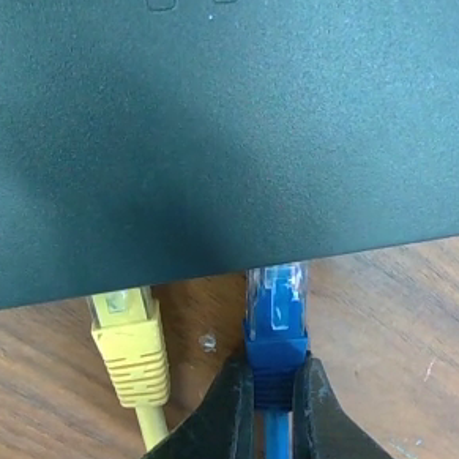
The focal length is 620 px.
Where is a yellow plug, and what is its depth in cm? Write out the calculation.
Location: (128, 335)
Edges: (110, 374), (167, 365)
Apparent size = sqrt((167 - 110)^2 + (374 - 365)^2) = 58 px
True size: about 1.2 cm
Depth = focal length * true size / apparent size = 620 * 1.2 / 58 = 12.8 cm
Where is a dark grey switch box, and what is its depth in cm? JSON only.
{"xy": [114, 95], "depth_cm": 9.4}
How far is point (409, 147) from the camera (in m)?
0.106
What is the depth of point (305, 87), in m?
0.098
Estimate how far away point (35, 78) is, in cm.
9.1
